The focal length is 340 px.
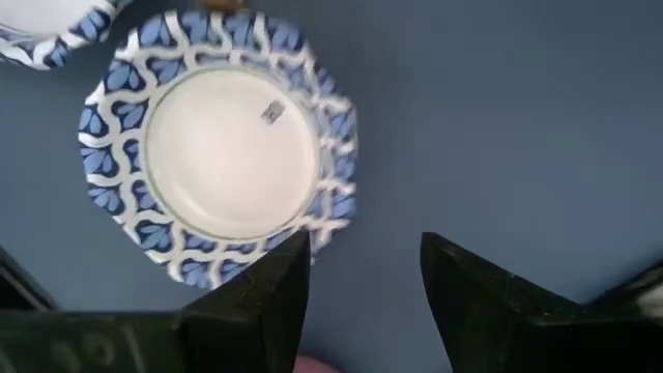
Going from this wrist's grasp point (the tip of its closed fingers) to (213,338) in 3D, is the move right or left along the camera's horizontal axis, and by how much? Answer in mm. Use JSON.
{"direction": "left", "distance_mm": 25}

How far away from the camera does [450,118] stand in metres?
0.243

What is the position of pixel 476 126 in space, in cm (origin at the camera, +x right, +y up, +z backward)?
(10.5, 4.5, -24.5)

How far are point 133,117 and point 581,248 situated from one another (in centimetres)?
35.9

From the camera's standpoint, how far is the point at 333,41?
22.8 cm

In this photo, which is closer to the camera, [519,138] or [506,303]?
[506,303]

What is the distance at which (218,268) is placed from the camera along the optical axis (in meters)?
0.235

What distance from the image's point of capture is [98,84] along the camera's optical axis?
21.0 cm

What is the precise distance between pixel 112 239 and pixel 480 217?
29.1cm

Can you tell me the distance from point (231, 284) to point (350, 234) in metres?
0.196

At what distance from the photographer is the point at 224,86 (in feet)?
0.801

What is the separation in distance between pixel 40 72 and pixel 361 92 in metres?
0.222

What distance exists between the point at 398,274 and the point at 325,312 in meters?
0.069

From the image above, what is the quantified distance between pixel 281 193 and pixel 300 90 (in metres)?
0.078

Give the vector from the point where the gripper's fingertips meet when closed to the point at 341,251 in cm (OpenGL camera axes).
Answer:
(-0.4, -3.1, -15.5)

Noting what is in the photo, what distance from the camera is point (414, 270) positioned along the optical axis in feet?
0.894

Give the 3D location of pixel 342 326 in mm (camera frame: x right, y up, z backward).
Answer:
(8, -119, -285)

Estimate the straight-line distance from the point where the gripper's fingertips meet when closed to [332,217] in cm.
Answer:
12.3

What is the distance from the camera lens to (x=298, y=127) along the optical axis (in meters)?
0.246

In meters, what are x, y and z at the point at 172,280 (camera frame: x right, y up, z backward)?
(-0.132, -0.076, -0.274)

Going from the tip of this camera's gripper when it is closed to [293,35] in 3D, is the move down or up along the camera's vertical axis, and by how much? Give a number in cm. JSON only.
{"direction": "up", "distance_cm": 11.3}

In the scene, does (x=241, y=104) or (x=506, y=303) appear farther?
(x=241, y=104)

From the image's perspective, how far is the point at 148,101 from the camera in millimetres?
235

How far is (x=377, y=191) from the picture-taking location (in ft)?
0.835
